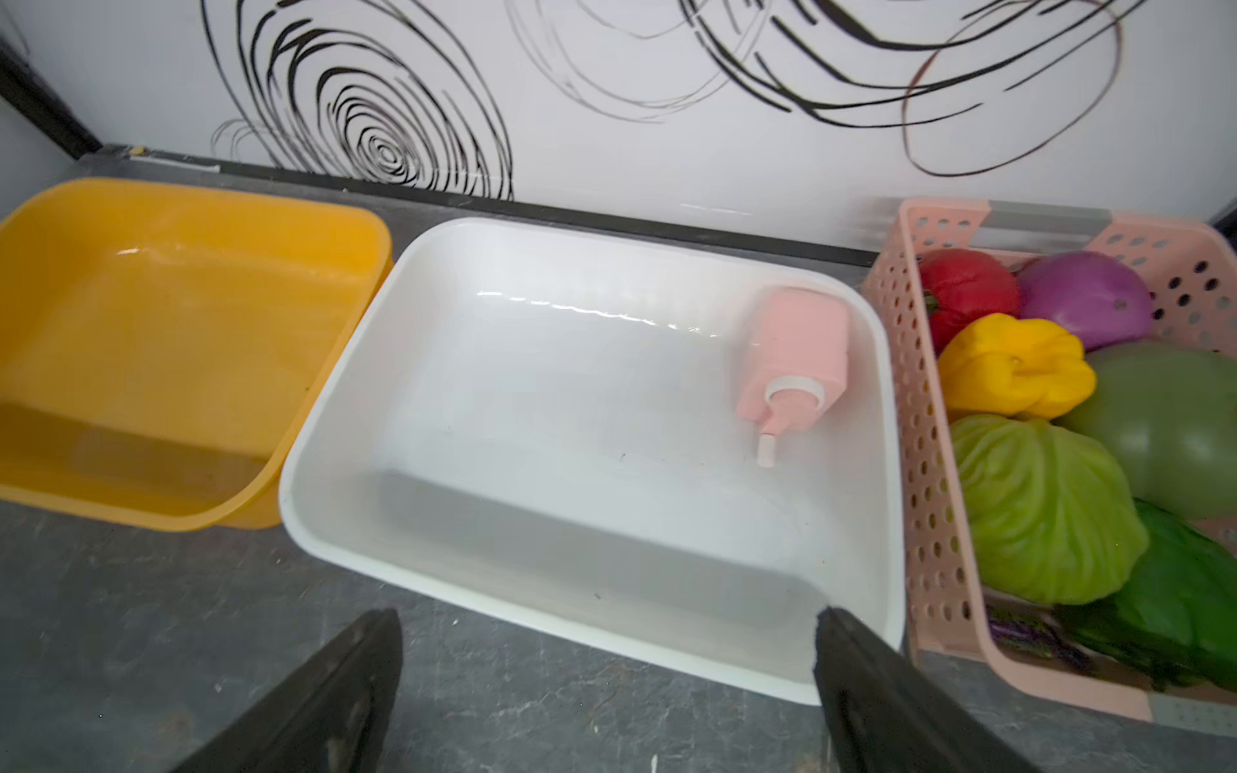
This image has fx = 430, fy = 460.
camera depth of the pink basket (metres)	0.238
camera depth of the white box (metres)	0.253
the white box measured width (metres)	0.250
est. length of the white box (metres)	0.352
